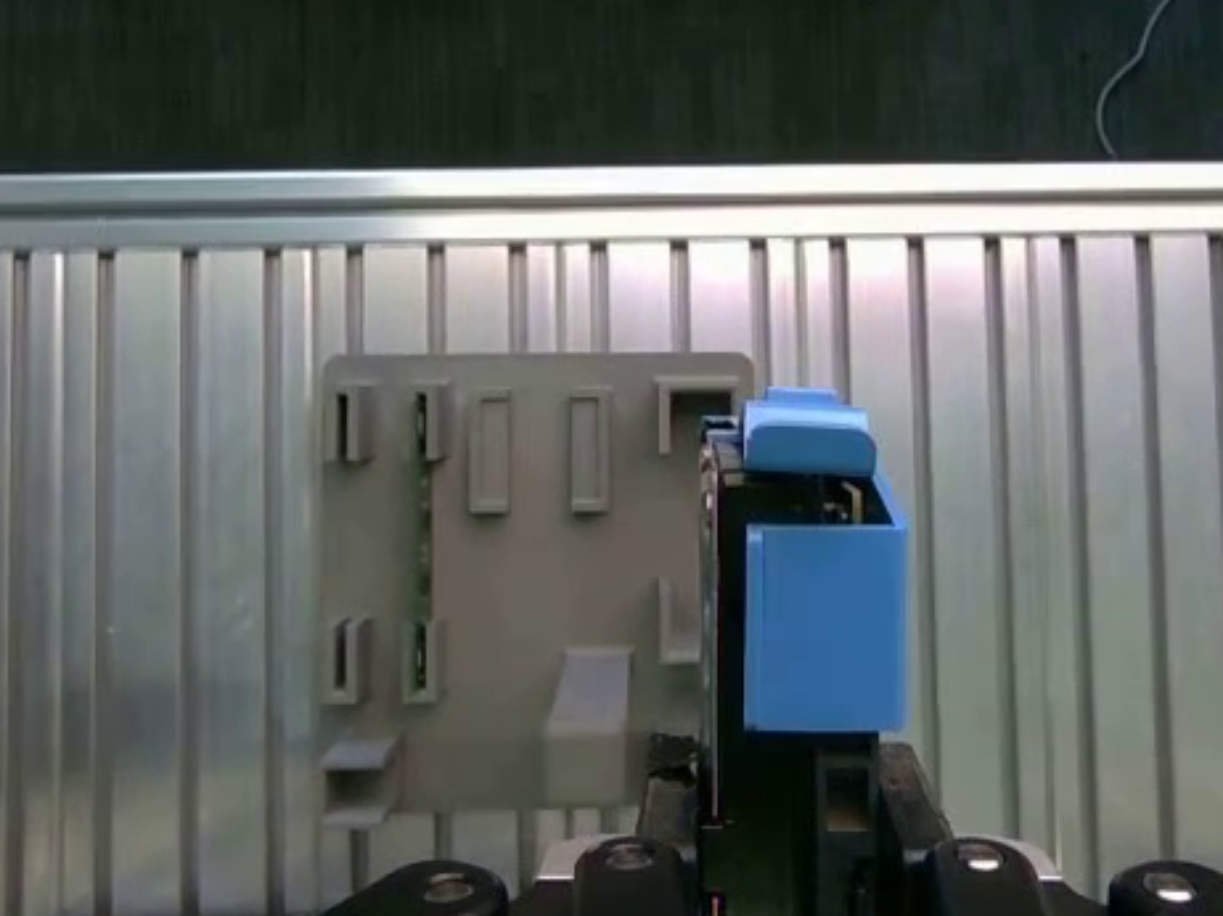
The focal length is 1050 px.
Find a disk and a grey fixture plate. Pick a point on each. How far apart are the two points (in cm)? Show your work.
Disk: at (811, 578), depth ~ 12.2 cm
Grey fixture plate: at (525, 589), depth ~ 49.8 cm
Difference in the image plane ~ 14.0 cm
Depth difference = 49.8 - 12.2 = 37.6 cm
Total distance = sqrt(difference in the image plane**2 + depth difference**2) = sqrt(14.0**2 + 37.6**2) = 40.1 cm
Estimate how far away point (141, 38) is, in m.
1.308
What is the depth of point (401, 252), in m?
0.510
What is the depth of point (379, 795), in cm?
46.7
